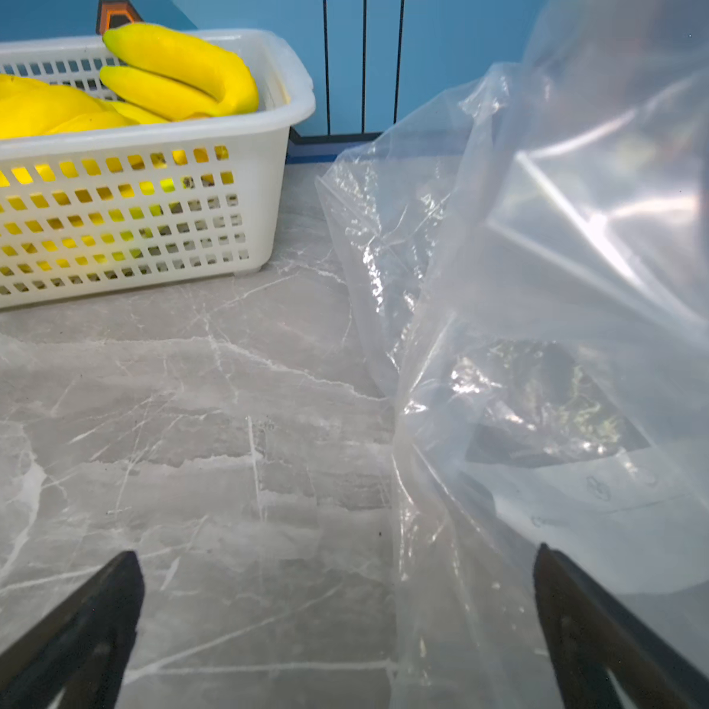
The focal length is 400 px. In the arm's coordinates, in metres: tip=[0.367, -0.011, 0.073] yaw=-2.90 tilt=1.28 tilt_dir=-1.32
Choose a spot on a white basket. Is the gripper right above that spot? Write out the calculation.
White basket: at (54, 217)
Spot straight below the gripper: (346, 644)
Error right in the picture ≈ -0.155 m
Error up in the picture ≈ 0.164 m
Picture right, in the arm's axes = (cos(yaw), sin(yaw)) = (cos(-2.90), sin(-2.90)) = (-0.971, -0.239)
Picture up, in the arm's axes = (-sin(yaw), cos(yaw)) = (0.239, -0.971)
Move = error right * picture right + error up * picture up = -0.155 * (-0.971, -0.239) + 0.164 * (0.239, -0.971) = (0.190, -0.122) m
New position = tip + move = (0.367, -0.011) + (0.190, -0.122) = (0.557, -0.133) m
Distance to move = sqrt(0.190^2 + (-0.122)^2) = 0.226 m
Lined up (within 0.02 m)? 0.226 >= 0.02, so no
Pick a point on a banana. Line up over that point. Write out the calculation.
Banana: at (152, 48)
Spot straight below the gripper: (346, 644)
Error right in the picture ≈ -0.158 m
Error up in the picture ≈ 0.366 m
Picture right, in the arm's axes = (cos(yaw), sin(yaw)) = (cos(-2.90), sin(-2.90)) = (-0.971, -0.239)
Picture up, in the arm's axes = (-sin(yaw), cos(yaw)) = (0.239, -0.971)
Move = error right * picture right + error up * picture up = -0.158 * (-0.971, -0.239) + 0.366 * (0.239, -0.971) = (0.241, -0.318) m
New position = tip + move = (0.367, -0.011) + (0.241, -0.318) = (0.608, -0.329) m
Distance to move = sqrt(0.241^2 + (-0.318)^2) = 0.399 m
Lined up before moving (within 0.02 m)? 0.399 >= 0.02, so no
